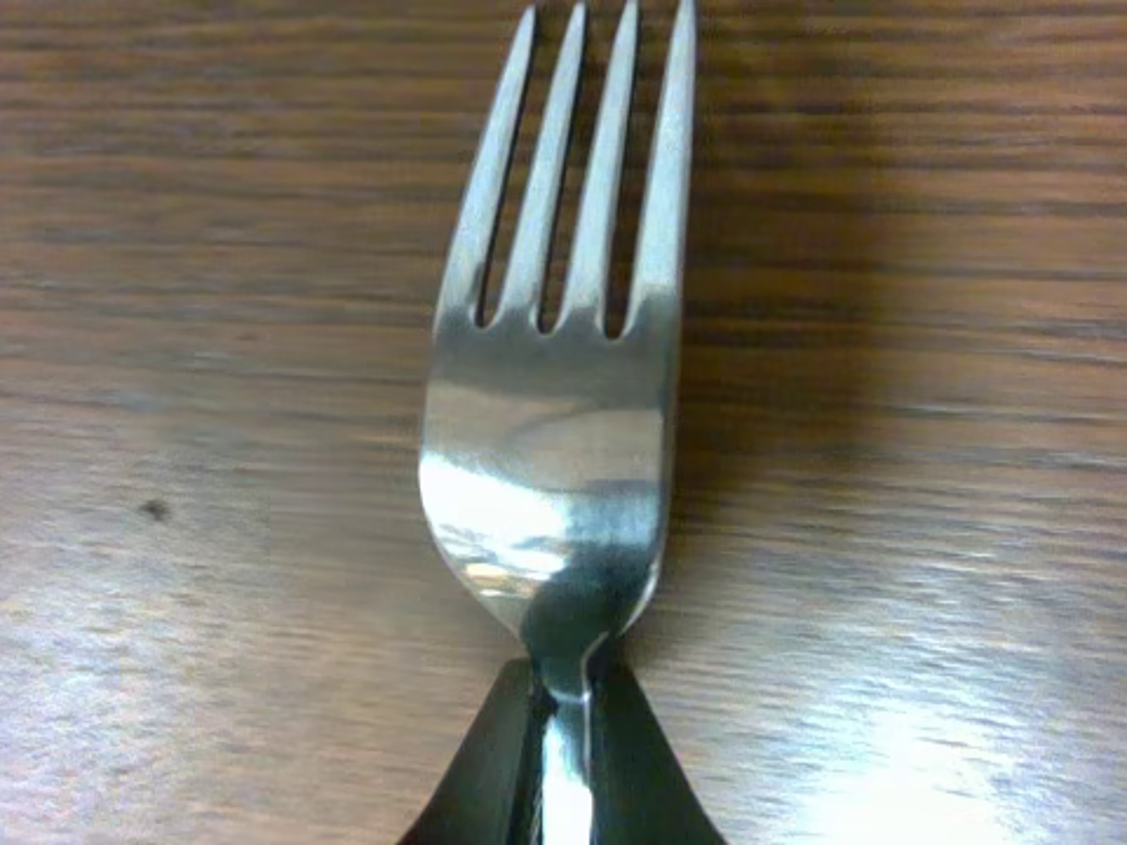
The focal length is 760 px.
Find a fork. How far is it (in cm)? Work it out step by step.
Pixel: (548, 449)
Opposite edges: (426, 408), (672, 426)
Apparent span = √((672 - 426)² + (426 - 408)²) = 247 px
Physical span ≈ 2.7 cm
Depth = focal length × physical span / apparent span = 760 × 2.7 / 247 = 8.3 cm
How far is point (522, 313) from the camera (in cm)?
8.3
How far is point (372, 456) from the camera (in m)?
0.098
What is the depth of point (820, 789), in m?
0.098
